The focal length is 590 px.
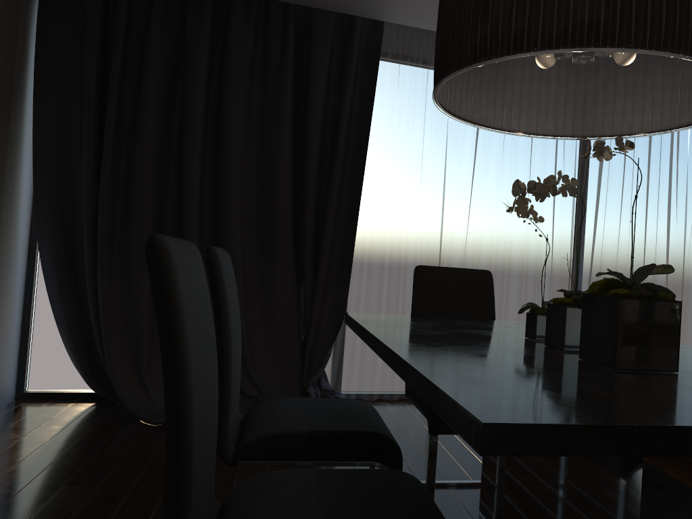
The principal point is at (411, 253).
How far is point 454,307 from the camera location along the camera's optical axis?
263 cm

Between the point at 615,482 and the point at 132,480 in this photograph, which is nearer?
the point at 615,482

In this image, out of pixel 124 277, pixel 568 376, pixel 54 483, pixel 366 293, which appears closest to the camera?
pixel 568 376

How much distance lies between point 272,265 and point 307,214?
1.30 ft

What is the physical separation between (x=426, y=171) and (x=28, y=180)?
251cm

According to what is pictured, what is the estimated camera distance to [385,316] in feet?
7.21

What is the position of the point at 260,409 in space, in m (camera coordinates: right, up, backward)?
(-0.47, -0.48, -1.85)

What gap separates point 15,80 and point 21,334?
1.48m

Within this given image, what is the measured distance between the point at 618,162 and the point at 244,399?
336 centimetres

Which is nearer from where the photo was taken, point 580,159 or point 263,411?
point 263,411

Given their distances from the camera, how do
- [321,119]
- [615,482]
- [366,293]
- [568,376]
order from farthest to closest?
[366,293] > [321,119] > [615,482] > [568,376]

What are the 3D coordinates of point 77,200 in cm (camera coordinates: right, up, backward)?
(-201, 32, -358)

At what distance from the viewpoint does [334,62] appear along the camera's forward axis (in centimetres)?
399

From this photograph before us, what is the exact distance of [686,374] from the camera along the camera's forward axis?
4.04 feet

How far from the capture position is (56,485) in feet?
7.64

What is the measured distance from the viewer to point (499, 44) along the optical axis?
4.29ft

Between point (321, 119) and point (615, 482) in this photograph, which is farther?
point (321, 119)

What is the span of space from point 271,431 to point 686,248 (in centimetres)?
440

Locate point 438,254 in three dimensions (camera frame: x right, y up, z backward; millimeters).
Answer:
(201, -6, -4343)

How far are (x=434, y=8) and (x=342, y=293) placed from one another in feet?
6.17

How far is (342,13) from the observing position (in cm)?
369

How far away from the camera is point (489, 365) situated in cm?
116

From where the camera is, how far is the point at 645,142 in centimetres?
487
